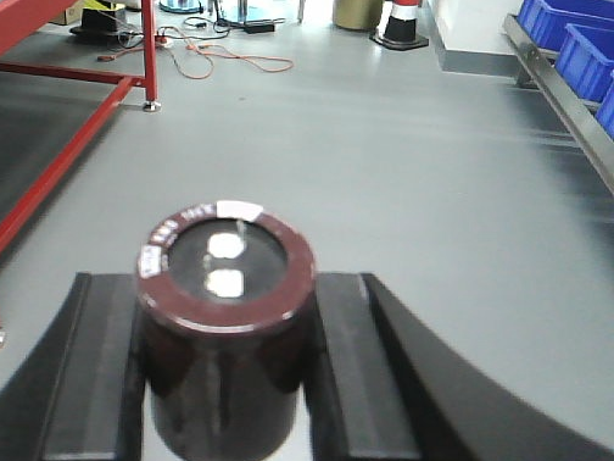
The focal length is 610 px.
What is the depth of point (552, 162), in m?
2.241
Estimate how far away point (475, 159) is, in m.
2.264
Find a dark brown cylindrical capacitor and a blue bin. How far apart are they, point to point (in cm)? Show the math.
Dark brown cylindrical capacitor: pixel (225, 273), depth: about 9.3 cm
Blue bin: pixel (574, 62), depth: about 209.2 cm
Offset across the image: about 123.4 cm
Depth offset = 209.2 - 9.3 = 199.9 cm
Straight-line distance = sqrt(offset across the image^2 + depth offset^2) = sqrt(123.4^2 + 199.9^2) = 234.9 cm
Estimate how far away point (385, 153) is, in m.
2.307
